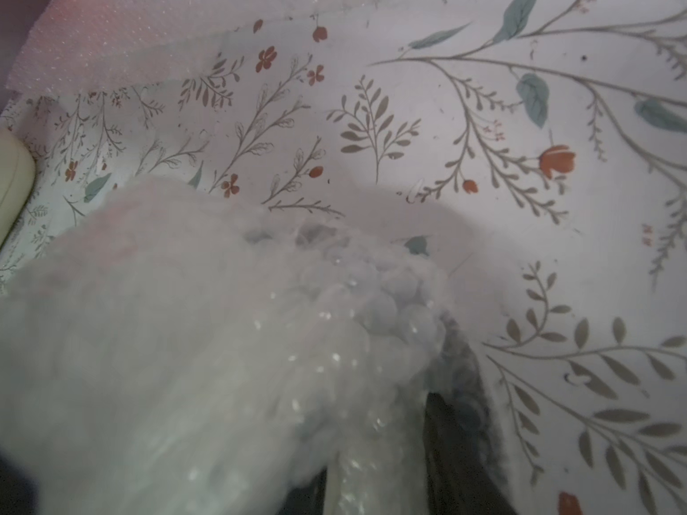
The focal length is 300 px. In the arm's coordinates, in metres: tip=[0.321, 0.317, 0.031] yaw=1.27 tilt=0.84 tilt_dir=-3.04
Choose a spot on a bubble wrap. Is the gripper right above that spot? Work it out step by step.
Bubble wrap: pixel (115, 34)
Going straight down, the gripper lands at: (397, 403)
Gap right in the picture ≈ -0.254 m
Gap up in the picture ≈ 0.258 m
Picture right, in the arm's axes = (cos(yaw), sin(yaw)) = (cos(1.27), sin(1.27)) = (0.296, 0.955)
Picture up, in the arm's axes = (-sin(yaw), cos(yaw)) = (-0.955, 0.296)
Move = gap right × picture right + gap up × picture up = -0.254 × (0.296, 0.955) + 0.258 × (-0.955, 0.296) = (-0.322, -0.166) m
New position = tip + move = (0.321, 0.317) + (-0.322, -0.166) = (-0.001, 0.151) m
Length of the move = √((-0.322)² + (-0.166)²) = 0.362 m
Lined up (within 0.02 m)? 0.362 ≥ 0.02, so no
